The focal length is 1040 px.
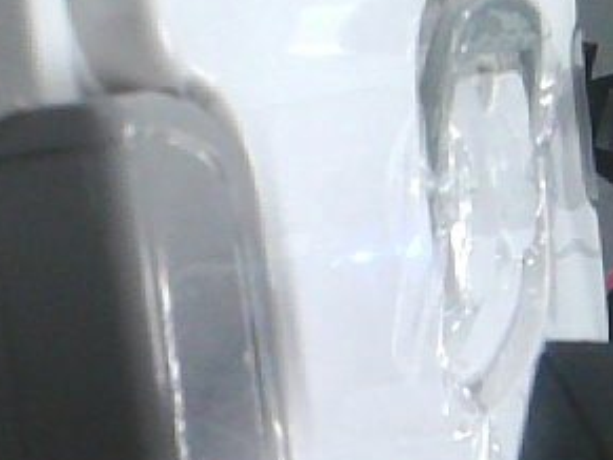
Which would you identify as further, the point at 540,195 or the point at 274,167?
the point at 540,195

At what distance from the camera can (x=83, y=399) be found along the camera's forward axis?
0.089 meters

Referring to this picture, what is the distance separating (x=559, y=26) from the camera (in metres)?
0.302

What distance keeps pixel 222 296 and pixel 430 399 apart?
9.6 centimetres

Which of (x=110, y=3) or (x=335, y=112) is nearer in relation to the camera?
(x=110, y=3)

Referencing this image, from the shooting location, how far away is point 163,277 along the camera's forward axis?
0.307 feet

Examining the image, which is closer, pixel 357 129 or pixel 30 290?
pixel 30 290

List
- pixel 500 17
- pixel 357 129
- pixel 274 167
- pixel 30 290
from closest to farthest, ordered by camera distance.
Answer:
pixel 30 290, pixel 274 167, pixel 357 129, pixel 500 17

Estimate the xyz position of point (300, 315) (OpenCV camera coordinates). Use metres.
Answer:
(-0.001, 0.011, 0.141)

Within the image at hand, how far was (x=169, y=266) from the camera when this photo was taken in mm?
95

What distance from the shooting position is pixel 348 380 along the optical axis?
0.518 ft

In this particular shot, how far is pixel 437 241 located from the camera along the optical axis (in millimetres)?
196

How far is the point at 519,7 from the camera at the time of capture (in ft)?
0.757

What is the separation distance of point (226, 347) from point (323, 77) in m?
0.056

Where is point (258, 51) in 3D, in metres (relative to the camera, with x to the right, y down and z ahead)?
(-0.006, -0.022, 0.128)

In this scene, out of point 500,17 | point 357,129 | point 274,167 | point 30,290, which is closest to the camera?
point 30,290

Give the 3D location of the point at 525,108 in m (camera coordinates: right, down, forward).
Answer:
(0.050, -0.028, 0.247)

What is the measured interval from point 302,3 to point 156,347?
6.6 centimetres

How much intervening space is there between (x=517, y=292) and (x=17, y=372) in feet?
0.564

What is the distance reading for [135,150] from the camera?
0.089 m

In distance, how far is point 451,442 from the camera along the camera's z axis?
8.03 inches

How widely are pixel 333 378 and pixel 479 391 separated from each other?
7.5cm
